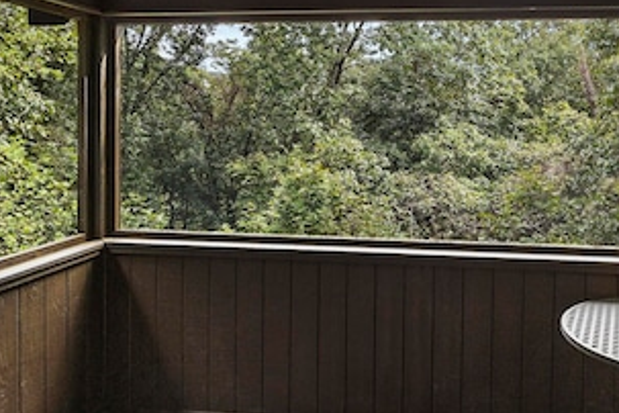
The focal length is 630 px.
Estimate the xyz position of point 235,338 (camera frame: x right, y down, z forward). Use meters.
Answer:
(-0.35, 0.65, 3.17)

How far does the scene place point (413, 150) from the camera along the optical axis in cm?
371

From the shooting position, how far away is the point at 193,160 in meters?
3.60

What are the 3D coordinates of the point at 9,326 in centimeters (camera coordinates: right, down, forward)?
(-119, 48, 271)

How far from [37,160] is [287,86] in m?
1.34

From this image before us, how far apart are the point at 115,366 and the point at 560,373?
2.21 metres

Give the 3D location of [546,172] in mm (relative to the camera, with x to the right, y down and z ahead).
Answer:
(1288, -183, 3238)

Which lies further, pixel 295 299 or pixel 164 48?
pixel 164 48

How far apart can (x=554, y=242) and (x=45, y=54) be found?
2.75 metres

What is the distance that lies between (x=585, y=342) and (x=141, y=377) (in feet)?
7.32

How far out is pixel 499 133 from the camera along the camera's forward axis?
139 inches

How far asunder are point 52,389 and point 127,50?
1840 mm

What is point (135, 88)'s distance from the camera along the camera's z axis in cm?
359

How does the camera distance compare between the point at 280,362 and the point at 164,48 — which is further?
the point at 164,48

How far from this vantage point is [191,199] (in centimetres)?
353

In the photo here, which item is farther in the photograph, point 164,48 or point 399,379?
point 164,48

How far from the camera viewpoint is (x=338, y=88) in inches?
142

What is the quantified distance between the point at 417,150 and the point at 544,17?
119cm

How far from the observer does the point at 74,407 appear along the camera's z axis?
3.16m

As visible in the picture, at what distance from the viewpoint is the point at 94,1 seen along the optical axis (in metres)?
3.21

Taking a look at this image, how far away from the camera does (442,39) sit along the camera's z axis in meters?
3.67
